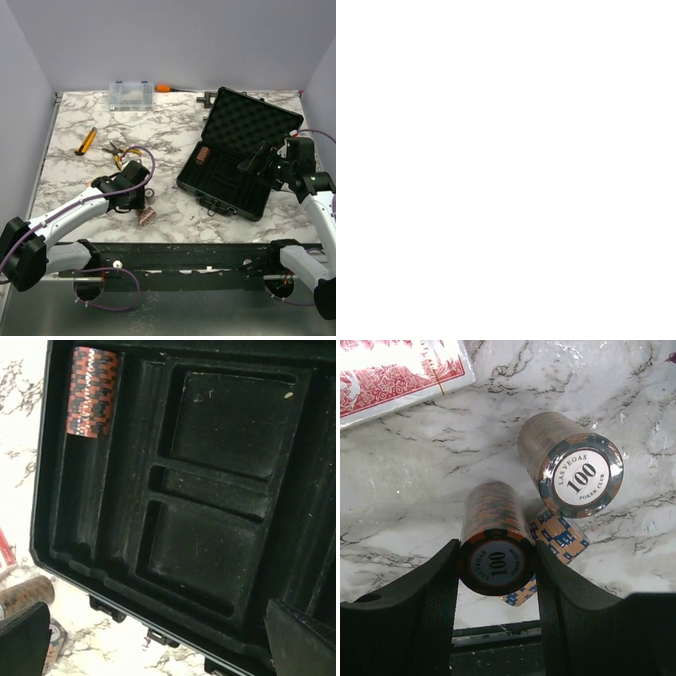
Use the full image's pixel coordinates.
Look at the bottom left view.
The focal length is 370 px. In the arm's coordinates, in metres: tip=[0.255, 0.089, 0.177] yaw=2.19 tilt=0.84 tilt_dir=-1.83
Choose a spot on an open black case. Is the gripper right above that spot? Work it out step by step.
Open black case: pixel (245, 519)
Going straight down, the gripper lands at: (281, 544)
Gap right in the image ≈ -0.025 m
Gap up in the image ≈ 0.017 m
Image right, in the arm's axes = (cos(yaw), sin(yaw)) = (cos(2.19), sin(2.19)) = (-0.580, 0.814)
Image up, in the arm's axes = (-sin(yaw), cos(yaw)) = (-0.814, -0.580)
Move = gap right × image right + gap up × image up = -0.025 × (-0.580, 0.814) + 0.017 × (-0.814, -0.580) = (0.001, -0.030) m
Goal = tip + move = (0.255, 0.089) + (0.001, -0.030) = (0.256, 0.059) m
Distance to move = √(0.001² + (-0.030)²) = 0.030 m
Lined up (within 0.02 m)? 0.030 ≥ 0.02, so no
